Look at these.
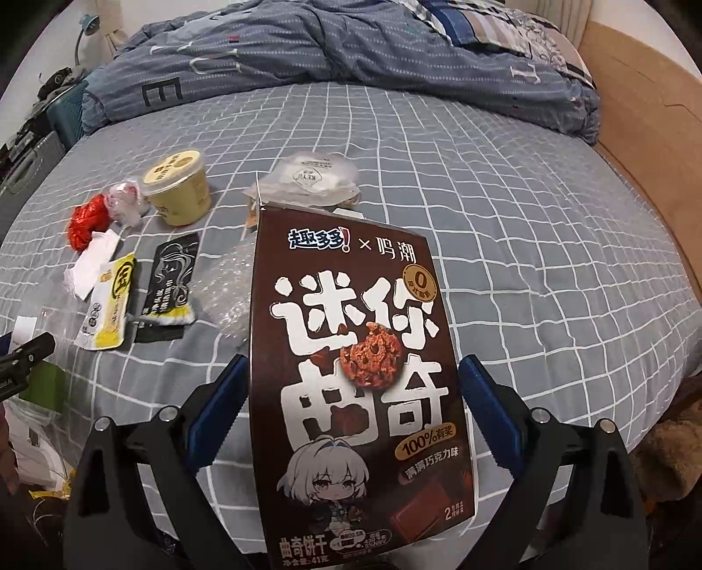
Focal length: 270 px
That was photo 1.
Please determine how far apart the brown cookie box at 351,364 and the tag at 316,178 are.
Measured point to point, the brown cookie box at 351,364 and the tag at 316,178 are 21.0 centimeters apart.
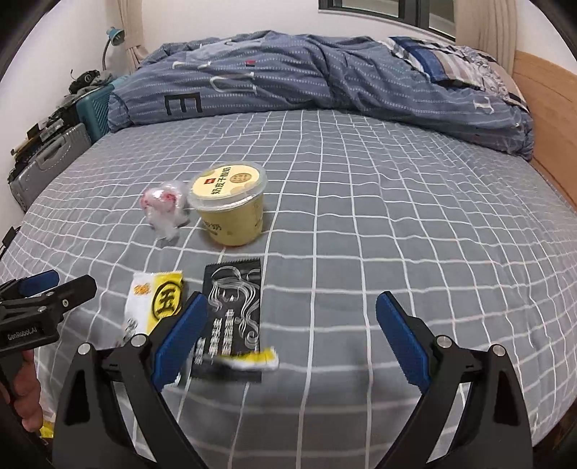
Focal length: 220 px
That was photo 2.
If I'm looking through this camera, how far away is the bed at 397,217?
From the lens, the bed at 397,217 is about 27.3 centimeters away.
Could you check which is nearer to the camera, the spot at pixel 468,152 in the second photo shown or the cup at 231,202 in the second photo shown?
When the spot at pixel 468,152 in the second photo shown and the cup at 231,202 in the second photo shown are compared by distance to the camera, the closer is the cup at 231,202 in the second photo shown.
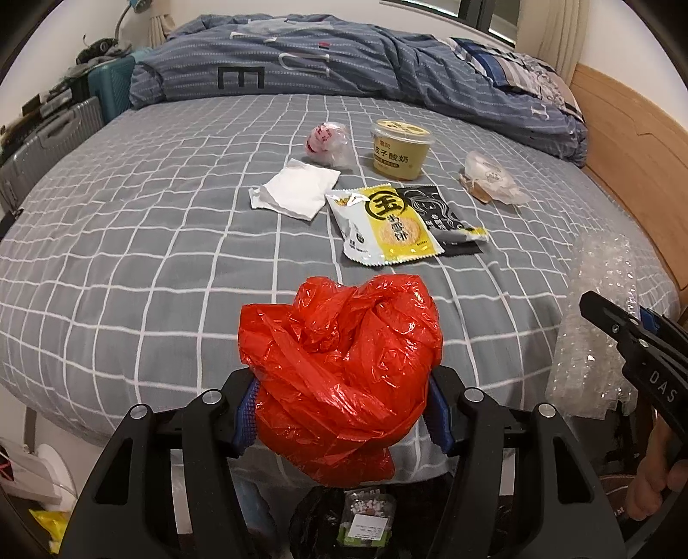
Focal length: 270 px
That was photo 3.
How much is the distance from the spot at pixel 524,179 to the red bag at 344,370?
The direct distance between the spot at pixel 524,179 and the red bag at 344,370 works out to 59.3 centimeters.
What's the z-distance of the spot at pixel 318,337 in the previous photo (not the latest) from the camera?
From the lens, the spot at pixel 318,337 in the previous photo (not the latest) is about 16.9 centimeters away.
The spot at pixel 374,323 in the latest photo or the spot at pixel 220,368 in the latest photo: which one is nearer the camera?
Of the two, the spot at pixel 374,323 in the latest photo and the spot at pixel 220,368 in the latest photo, the one nearest the camera is the spot at pixel 374,323 in the latest photo.
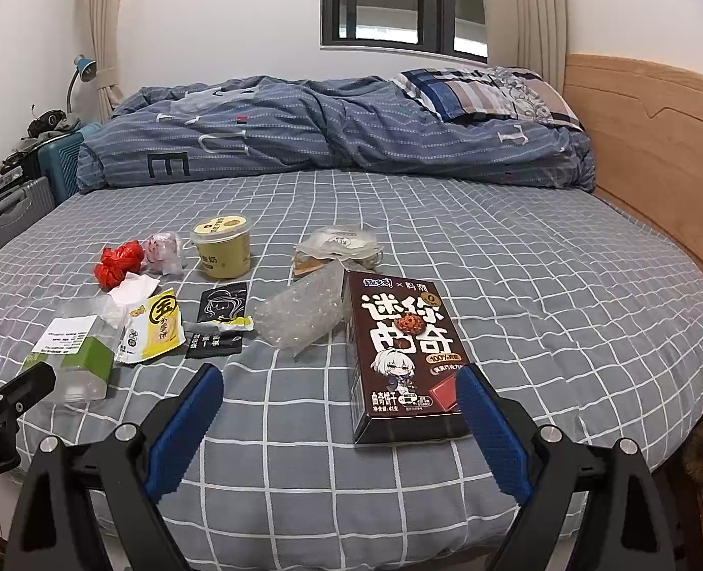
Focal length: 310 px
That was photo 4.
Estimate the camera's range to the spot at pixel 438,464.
The spot at pixel 438,464 sits 19.4 centimeters from the camera.
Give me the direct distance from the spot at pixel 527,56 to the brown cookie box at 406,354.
The actual distance between the spot at pixel 527,56 and the brown cookie box at 406,354 is close to 153.8 centimeters.
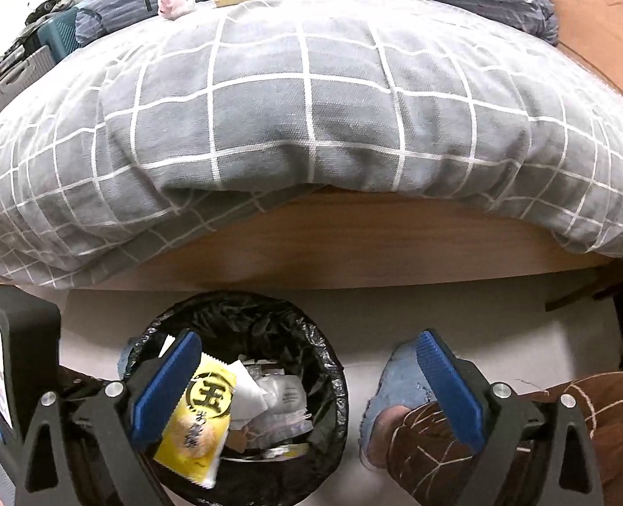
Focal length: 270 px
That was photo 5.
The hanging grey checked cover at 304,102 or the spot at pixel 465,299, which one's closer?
Of the two, the spot at pixel 465,299 and the hanging grey checked cover at 304,102, the one nearest the camera is the hanging grey checked cover at 304,102.
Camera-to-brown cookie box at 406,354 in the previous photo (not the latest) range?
As far as I can tell, the brown cookie box at 406,354 in the previous photo (not the latest) is 21.4 centimeters from the camera.
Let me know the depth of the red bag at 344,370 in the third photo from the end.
The red bag at 344,370 in the third photo from the end has a depth from the camera of 7.7 centimeters.
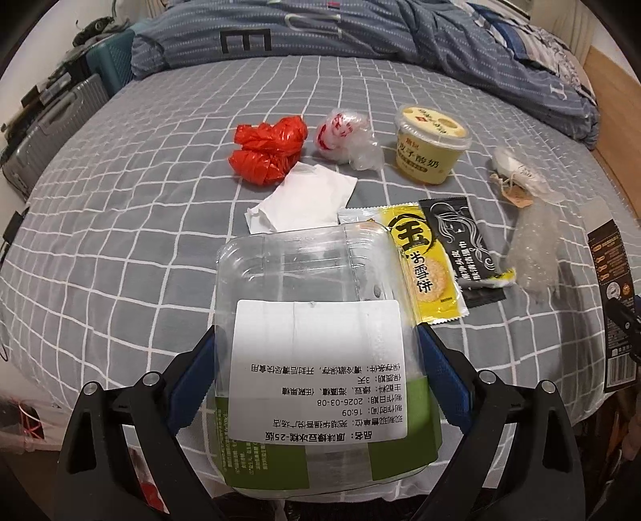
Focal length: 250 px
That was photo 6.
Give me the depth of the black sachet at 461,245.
Relative to the camera, the black sachet at 461,245 sits at a depth of 20.7 centimeters.
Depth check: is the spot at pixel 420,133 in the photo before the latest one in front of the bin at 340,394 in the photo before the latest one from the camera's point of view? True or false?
true
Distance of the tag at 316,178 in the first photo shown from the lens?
The tag at 316,178 in the first photo shown sits 25.3 centimeters from the camera.
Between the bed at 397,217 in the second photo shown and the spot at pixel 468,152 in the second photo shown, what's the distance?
As the crow flies, the bed at 397,217 in the second photo shown to the spot at pixel 468,152 in the second photo shown is 51.7 centimeters.
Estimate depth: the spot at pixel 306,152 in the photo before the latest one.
Looking through the camera, the spot at pixel 306,152 in the photo before the latest one is about 12.6 centimeters away.
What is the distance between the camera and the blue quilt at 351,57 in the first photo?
Seen from the camera, the blue quilt at 351,57 in the first photo lies at a depth of 51.8 centimeters.
